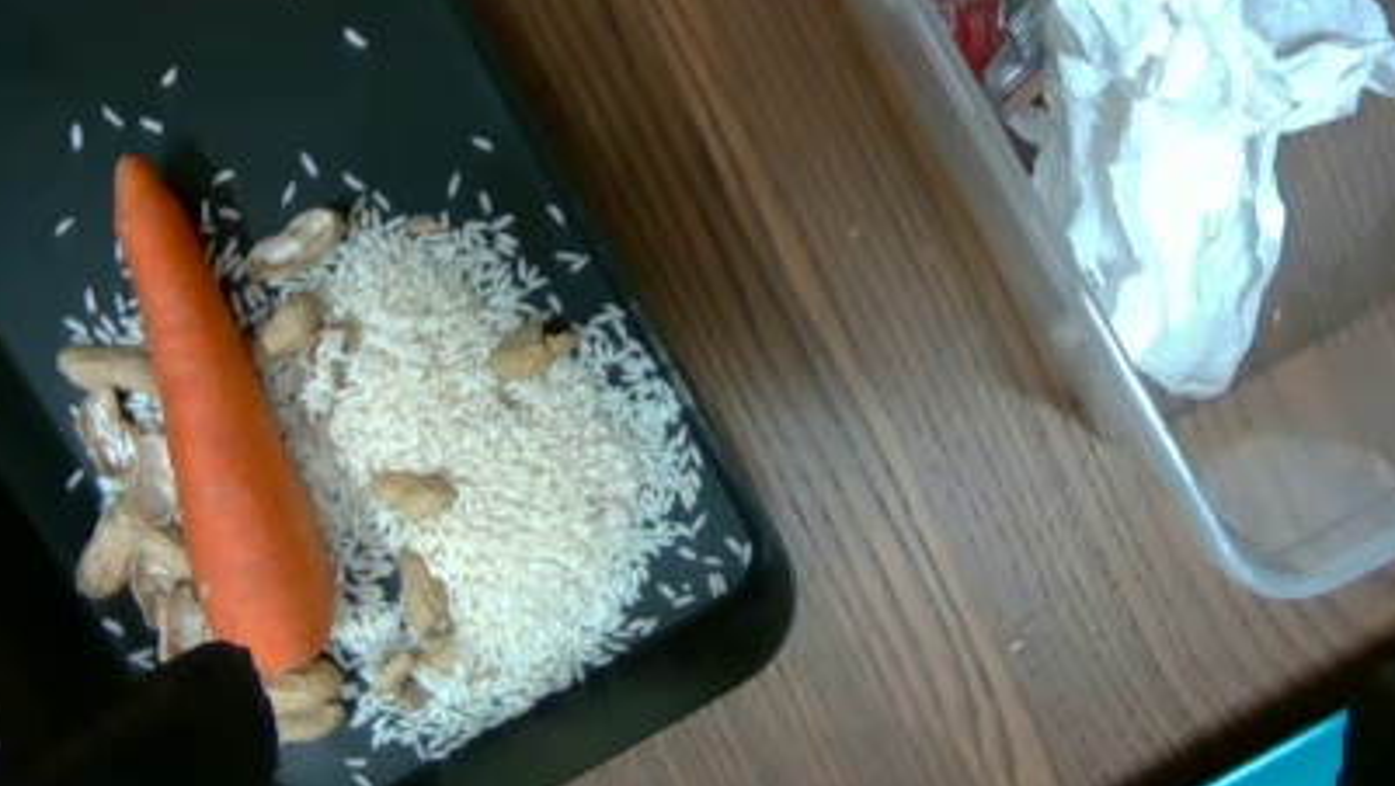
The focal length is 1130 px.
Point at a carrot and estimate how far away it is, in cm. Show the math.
Pixel: (245, 509)
Edge pixels: (147, 165), (291, 667)
Size in pixels = sqrt((291 - 147)^2 + (667 - 165)^2) = 522 px
Actual size: about 13.3 cm
Distance = focal length * actual size / size in pixels = 1130 * 13.3 / 522 = 28.8 cm
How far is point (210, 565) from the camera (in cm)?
27.9
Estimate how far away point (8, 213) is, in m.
0.29
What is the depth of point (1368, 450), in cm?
33.2
